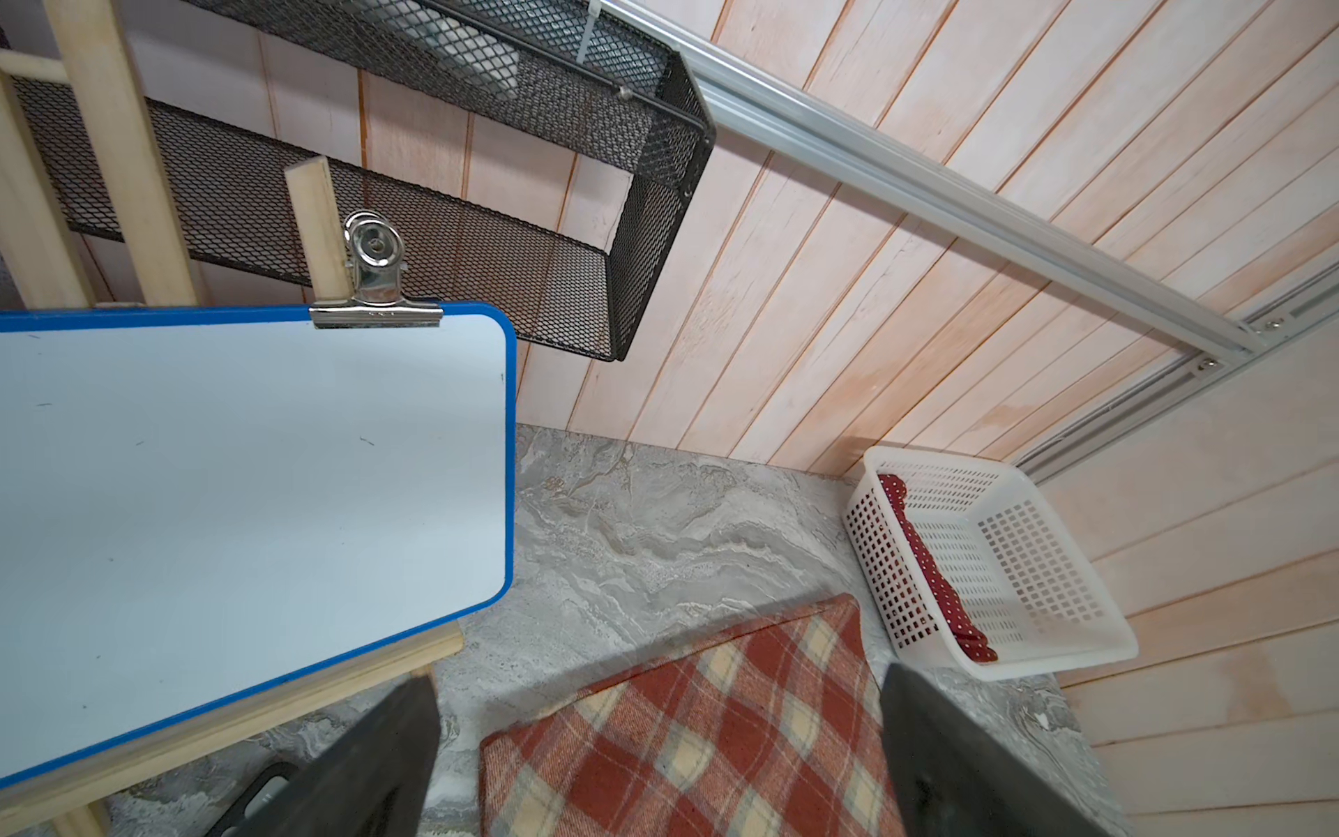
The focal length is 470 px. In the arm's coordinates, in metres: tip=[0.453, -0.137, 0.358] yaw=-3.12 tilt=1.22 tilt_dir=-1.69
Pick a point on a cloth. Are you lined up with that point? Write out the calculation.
Cloth: at (727, 739)
Going straight down, the gripper lands at: (483, 818)
Gap right in the image ≈ 0.193 m
Gap up in the image ≈ 0.055 m
Image right, in the arm's axes = (cos(yaw), sin(yaw)) = (cos(-3.12), sin(-3.12)) = (-1.000, -0.022)
Image up, in the arm's axes = (-sin(yaw), cos(yaw)) = (0.022, -1.000)
Move = gap right · image right + gap up · image up = 0.193 · (-1.000, -0.022) + 0.055 · (0.022, -1.000) = (-0.192, -0.059) m
New position = tip + move = (0.453, -0.137) + (-0.192, -0.059) = (0.261, -0.196) m
Distance to move = √((-0.192)² + (-0.059)²) = 0.201 m
Lined up (within 0.02 m)? 0.201 ≥ 0.02, so no
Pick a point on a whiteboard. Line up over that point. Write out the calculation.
Whiteboard: at (258, 480)
Going straight down, the gripper lands at: (483, 818)
Gap right in the image ≈ -0.145 m
Gap up in the image ≈ 0.102 m
Image right, in the arm's axes = (cos(yaw), sin(yaw)) = (cos(-3.12), sin(-3.12)) = (-1.000, -0.022)
Image up, in the arm's axes = (-sin(yaw), cos(yaw)) = (0.022, -1.000)
Move = gap right · image right + gap up · image up = -0.145 · (-1.000, -0.022) + 0.102 · (0.022, -1.000) = (0.147, -0.099) m
New position = tip + move = (0.453, -0.137) + (0.147, -0.099) = (0.600, -0.236) m
Distance to move = √(0.147² + (-0.099)²) = 0.177 m
Lined up before moving (within 0.02 m)? 0.177 ≥ 0.02, so no
